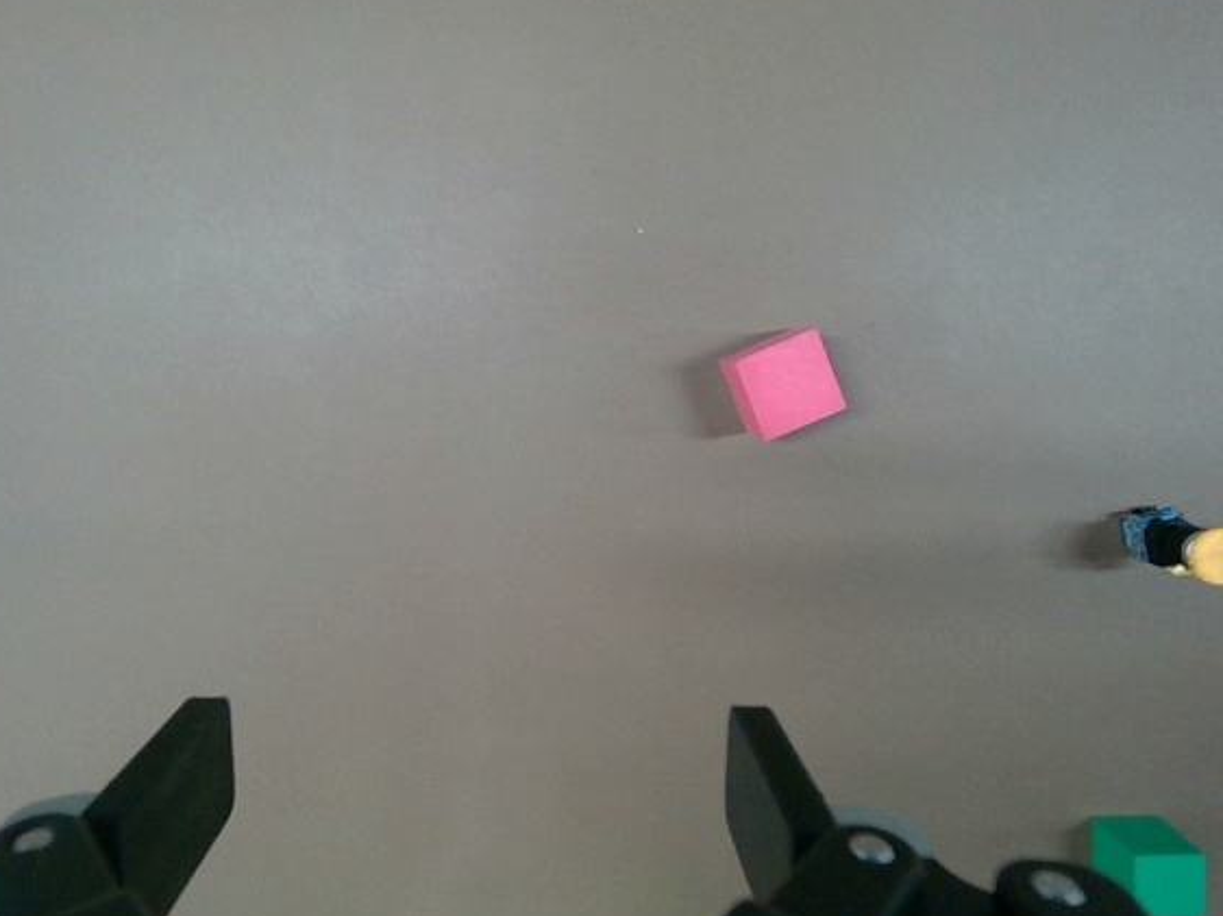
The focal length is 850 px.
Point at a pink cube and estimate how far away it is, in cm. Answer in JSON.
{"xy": [784, 386], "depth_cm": 57.1}
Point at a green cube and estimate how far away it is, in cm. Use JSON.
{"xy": [1143, 853], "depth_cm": 60.8}
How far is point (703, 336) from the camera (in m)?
0.628
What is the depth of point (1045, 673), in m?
0.643
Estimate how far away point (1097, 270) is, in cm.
61.0
